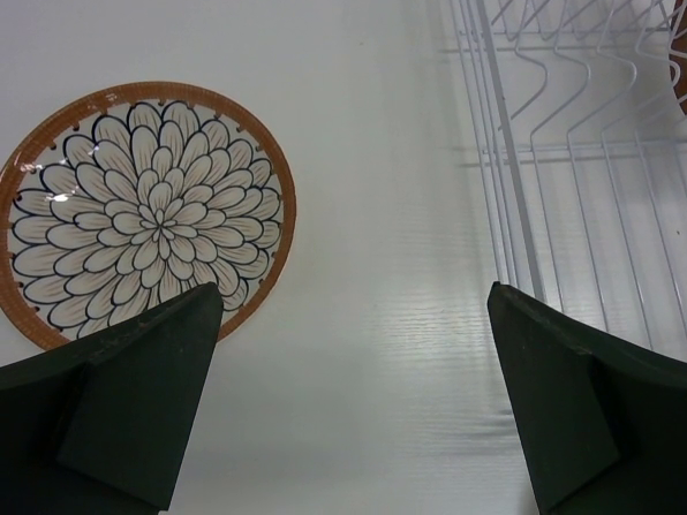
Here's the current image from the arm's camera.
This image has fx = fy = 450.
Assuming grippers parked at each side edge of the image and the closer one picks things up, will the right gripper pick up the rack at [599, 146]? -> Yes
Which image half, left or right, should the arm drop a lid in so it is on the other side from the part of the flat plate at [144, 206]? -> Right
